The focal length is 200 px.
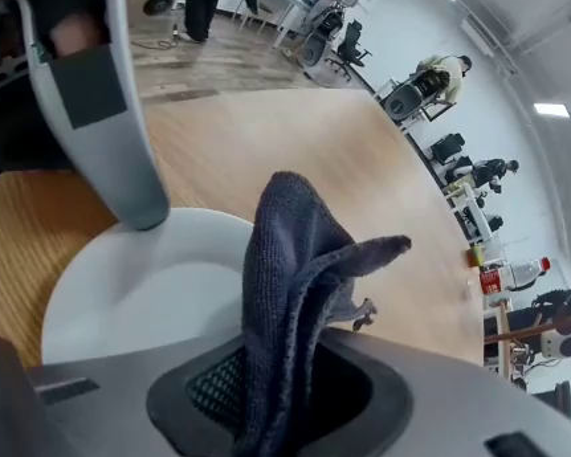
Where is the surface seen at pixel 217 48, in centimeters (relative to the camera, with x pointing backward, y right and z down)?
(-166.3, -71.2, -193.6)

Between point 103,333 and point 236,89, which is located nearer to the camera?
point 103,333

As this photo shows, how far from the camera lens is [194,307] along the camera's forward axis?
97mm

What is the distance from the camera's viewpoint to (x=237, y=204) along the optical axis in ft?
0.471

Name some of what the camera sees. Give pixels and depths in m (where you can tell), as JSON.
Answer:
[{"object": "white plate", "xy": [138, 289], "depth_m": 0.084}, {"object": "dark blue cloth", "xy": [297, 276]}]

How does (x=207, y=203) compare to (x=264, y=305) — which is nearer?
(x=264, y=305)

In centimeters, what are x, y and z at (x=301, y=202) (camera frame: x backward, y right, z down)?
(-8.9, 0.7, -1.2)

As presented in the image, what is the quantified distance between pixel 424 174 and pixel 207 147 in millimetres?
618

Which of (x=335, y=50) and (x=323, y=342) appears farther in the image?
(x=335, y=50)

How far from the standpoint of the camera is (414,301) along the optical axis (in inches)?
9.09

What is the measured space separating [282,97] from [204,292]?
25.3 cm

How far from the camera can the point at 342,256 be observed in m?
0.084

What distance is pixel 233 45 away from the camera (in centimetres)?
185.4

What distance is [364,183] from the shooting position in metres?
0.266

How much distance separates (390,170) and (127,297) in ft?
1.349

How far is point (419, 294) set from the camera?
245mm

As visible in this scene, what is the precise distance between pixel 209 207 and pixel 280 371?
106 mm

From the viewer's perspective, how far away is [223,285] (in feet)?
0.355
